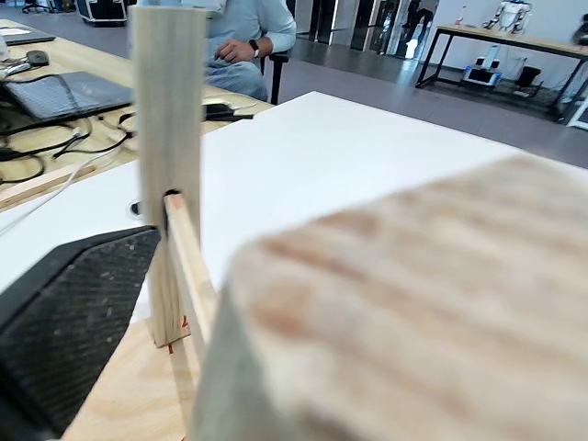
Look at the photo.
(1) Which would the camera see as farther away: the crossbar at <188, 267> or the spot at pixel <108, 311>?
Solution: the crossbar at <188, 267>
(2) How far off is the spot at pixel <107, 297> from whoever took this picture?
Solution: 6.6 cm
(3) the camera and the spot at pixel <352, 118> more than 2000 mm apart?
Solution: no
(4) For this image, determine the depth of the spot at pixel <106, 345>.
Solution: 6.6 cm
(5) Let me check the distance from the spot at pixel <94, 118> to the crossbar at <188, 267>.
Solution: 67.4 cm
